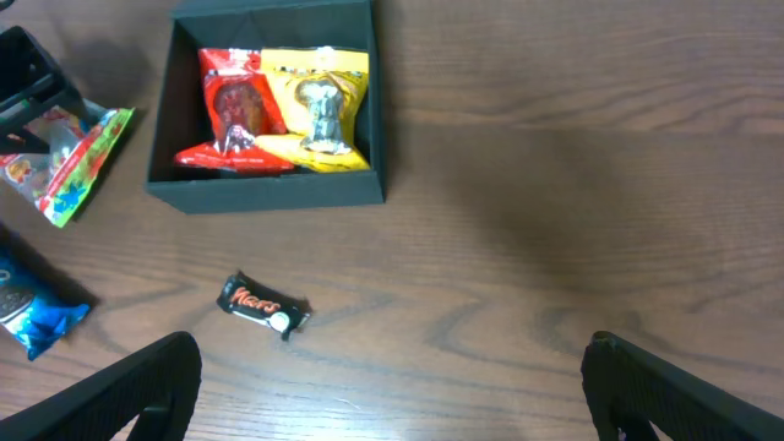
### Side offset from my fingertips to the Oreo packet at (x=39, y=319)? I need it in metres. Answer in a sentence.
Measured left/right from the fingertips, the Oreo packet at (x=39, y=319) sits 0.309 metres left.

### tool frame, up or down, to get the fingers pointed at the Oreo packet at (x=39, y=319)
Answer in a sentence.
For pointing at the Oreo packet at (x=39, y=319), the required vertical shift in the gripper's frame is down.

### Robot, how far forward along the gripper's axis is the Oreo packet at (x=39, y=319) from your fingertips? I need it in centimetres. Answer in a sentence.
In the gripper's forward direction, the gap from the tips to the Oreo packet at (x=39, y=319) measures 20.5 centimetres.

